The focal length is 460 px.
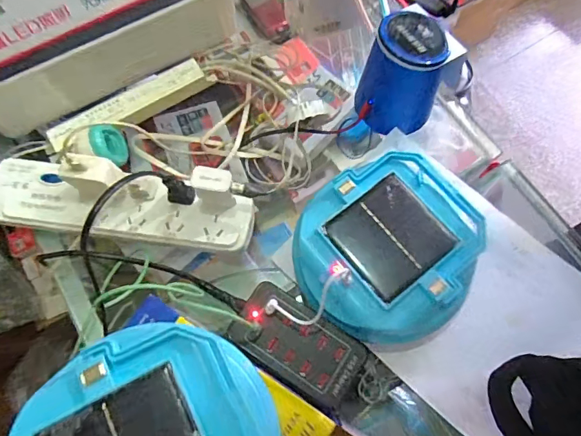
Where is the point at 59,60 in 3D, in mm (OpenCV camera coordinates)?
(-231, -158, 472)

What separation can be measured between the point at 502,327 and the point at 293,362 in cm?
21.9

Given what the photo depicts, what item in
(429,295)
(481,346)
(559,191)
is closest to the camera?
(429,295)

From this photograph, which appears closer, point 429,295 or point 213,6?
point 429,295

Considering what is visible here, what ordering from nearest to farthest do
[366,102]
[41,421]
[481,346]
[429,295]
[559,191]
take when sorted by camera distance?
[41,421]
[429,295]
[481,346]
[366,102]
[559,191]

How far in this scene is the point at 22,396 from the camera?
3.601 feet

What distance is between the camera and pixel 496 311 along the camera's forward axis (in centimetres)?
46.6

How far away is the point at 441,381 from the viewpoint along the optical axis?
44.7cm

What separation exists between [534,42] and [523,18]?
0.329 feet

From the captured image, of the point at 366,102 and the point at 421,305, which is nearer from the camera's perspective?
the point at 421,305

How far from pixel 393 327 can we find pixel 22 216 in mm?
390

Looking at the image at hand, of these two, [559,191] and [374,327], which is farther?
[559,191]

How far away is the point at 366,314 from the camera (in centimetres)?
40.1

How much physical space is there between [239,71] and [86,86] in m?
0.174

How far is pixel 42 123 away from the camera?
54.2 centimetres

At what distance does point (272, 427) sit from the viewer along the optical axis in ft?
1.002

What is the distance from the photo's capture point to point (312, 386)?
0.397m

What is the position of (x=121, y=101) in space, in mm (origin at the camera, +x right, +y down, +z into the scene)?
(-193, -133, 534)

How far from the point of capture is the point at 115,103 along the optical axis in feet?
1.750

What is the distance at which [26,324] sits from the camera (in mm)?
1007

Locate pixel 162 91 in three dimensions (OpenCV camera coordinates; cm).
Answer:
(-14.8, -14.7, 54.0)

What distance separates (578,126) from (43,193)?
5.096ft

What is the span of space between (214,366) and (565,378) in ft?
0.960
